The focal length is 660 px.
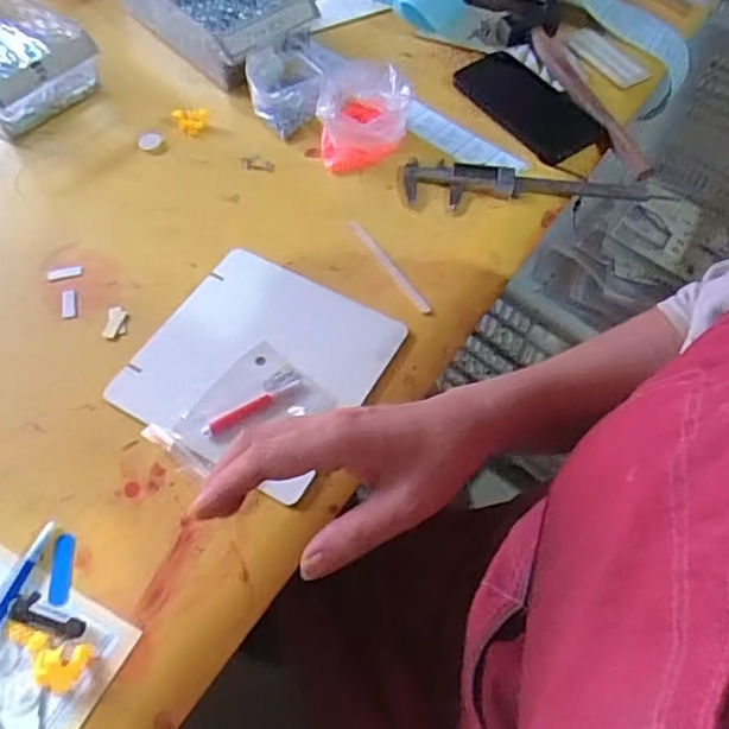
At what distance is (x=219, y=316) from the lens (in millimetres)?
553

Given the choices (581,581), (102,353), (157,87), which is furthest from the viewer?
(157,87)

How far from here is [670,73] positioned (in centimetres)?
79.3

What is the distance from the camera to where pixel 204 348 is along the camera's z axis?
0.54 metres

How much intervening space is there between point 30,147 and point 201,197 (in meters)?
0.20

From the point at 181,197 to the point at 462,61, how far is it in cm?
35.8

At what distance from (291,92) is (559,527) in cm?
52.0

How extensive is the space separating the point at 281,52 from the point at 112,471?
0.46 m

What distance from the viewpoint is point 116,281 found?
1.909 ft

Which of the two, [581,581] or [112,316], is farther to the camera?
[112,316]

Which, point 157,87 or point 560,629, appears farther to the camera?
point 157,87

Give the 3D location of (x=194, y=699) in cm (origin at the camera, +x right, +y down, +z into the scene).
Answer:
(-10.6, 21.0, 41.5)

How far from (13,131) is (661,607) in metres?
0.71

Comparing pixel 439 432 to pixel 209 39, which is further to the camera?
pixel 209 39

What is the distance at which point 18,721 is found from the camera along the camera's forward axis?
39.9 centimetres

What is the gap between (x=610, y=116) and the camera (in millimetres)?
705

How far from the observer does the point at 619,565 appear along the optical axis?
0.29m

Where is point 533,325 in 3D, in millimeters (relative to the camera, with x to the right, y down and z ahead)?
(182, -42, 714)

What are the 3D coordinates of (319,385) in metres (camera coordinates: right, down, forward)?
(-0.035, 0.016, 0.525)

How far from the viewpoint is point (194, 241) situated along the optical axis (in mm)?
608

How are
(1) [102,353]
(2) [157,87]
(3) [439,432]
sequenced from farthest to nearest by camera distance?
(2) [157,87] > (1) [102,353] > (3) [439,432]

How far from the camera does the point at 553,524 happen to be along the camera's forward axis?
0.36 metres

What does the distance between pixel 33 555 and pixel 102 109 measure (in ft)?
1.65
